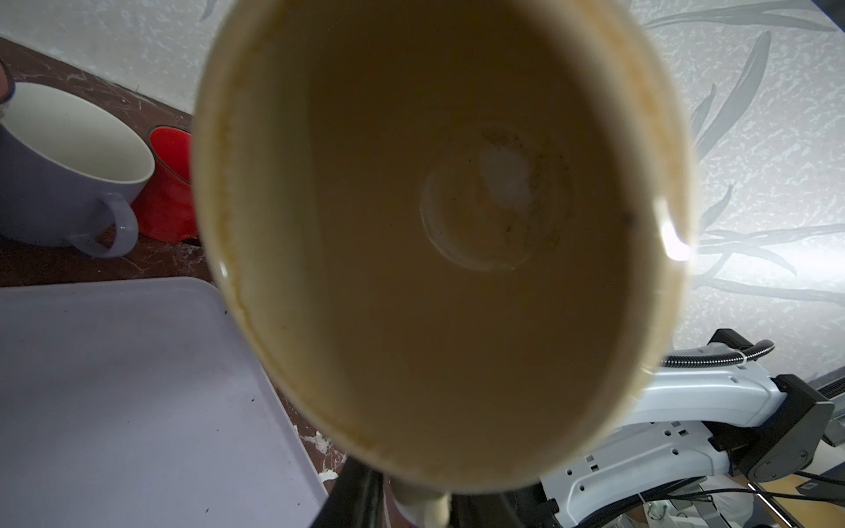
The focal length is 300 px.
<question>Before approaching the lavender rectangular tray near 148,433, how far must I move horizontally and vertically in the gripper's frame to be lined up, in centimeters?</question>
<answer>20.5 cm to the left, then 12.1 cm down</answer>
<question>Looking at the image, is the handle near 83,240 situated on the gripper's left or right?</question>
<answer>left</answer>
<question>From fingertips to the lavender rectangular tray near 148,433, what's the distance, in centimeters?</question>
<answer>roughly 25.4 cm</answer>
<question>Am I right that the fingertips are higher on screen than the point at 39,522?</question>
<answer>yes</answer>
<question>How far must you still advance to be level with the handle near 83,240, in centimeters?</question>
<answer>roughly 16.8 cm</answer>
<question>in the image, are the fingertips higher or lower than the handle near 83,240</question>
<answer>lower</answer>
